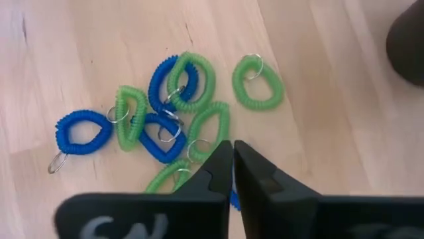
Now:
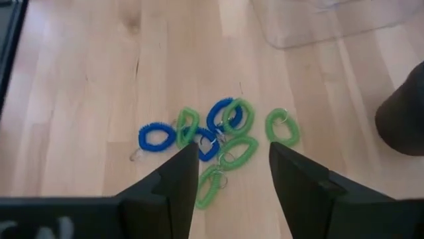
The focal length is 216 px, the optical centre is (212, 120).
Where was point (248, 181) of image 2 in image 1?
hidden
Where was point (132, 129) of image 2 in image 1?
[41, 127]
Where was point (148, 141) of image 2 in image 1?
[71, 141]
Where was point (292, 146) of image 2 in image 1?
[275, 109]
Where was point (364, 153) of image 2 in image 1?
[373, 99]
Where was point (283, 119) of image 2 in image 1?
[257, 70]
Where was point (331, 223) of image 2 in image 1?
on the gripper
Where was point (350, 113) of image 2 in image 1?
[350, 44]
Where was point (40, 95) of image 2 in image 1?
out of view
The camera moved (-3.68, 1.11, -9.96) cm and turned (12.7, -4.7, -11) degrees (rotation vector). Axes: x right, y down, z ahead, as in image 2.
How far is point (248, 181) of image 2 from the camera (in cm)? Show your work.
Match in image 1: hidden, so can't triangulate
Estimated depth: about 28.8 cm
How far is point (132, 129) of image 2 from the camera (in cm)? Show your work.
Match in image 1: (41, 127)
Lens distortion: small
Without the rotation = (41, 127) rotated by (-12.7, 4.7, 11) degrees = (63, 144)
Parallax in x = 63 - 132 = -69 px
Pixels from centre = 63 - 212 = -149 px
Depth = (focal length * move right - pixels from centre * move ahead) / parallax = (216 * (-3.68) - (-149) * (-9.96)) / (-69) = (-794.88 - 1484.04) / (-69) = -2278.92 / (-69) = 33.0 cm
